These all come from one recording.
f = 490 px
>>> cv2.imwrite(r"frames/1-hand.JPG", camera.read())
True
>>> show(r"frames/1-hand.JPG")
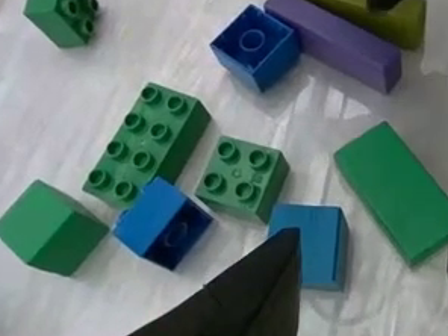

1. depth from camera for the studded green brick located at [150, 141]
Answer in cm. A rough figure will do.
25
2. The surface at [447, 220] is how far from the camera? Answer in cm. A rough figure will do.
19
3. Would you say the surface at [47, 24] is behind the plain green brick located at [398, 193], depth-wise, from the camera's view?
yes
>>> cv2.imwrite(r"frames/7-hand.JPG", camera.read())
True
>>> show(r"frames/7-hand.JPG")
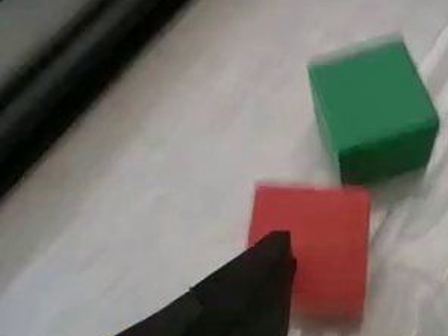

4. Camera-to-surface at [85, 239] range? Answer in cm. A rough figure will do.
17
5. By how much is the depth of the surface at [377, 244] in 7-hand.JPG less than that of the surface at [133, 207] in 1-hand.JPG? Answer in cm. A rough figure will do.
8
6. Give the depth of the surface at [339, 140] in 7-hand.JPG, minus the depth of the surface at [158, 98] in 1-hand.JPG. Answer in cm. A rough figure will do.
-12
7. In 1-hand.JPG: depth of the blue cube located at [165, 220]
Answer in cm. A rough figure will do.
21
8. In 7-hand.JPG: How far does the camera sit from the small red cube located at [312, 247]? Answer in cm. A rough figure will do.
12
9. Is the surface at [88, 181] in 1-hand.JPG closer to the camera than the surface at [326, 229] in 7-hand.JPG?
no
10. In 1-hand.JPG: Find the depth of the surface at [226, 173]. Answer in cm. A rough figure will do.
23
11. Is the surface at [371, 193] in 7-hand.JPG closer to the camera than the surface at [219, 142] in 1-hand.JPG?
yes
